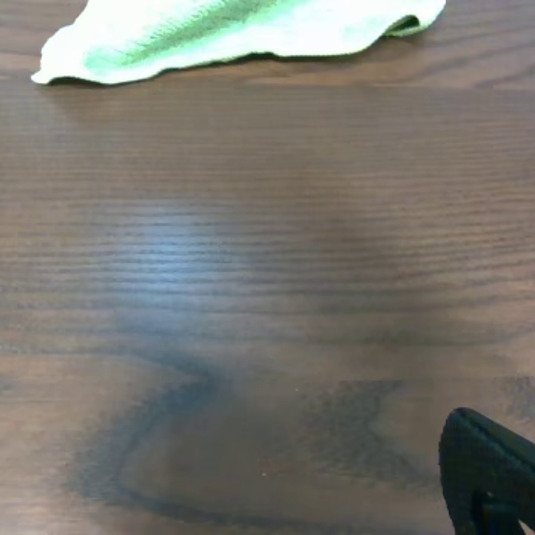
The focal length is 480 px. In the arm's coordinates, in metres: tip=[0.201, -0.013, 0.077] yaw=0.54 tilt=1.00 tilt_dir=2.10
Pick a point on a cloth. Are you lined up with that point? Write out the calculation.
Cloth: at (134, 37)
Going straight down, the gripper lands at: (196, 499)
Error right in the picture ≈ -0.040 m
Error up in the picture ≈ 0.234 m
Picture right, in the arm's axes = (cos(yaw), sin(yaw)) = (cos(0.54), sin(0.54)) = (0.858, 0.514)
Picture up, in the arm's axes = (-sin(yaw), cos(yaw)) = (-0.514, 0.858)
Move = error right · picture right + error up · picture up = -0.040 · (0.858, 0.514) + 0.234 · (-0.514, 0.858) = (-0.155, 0.180) m
Target = tip + move = (0.201, -0.013) + (-0.155, 0.180) = (0.046, 0.167) m
Length of the move = √((-0.155)² + 0.180²) = 0.238 m
Lined up (within 0.02 m)? 0.238 ≥ 0.02, so no
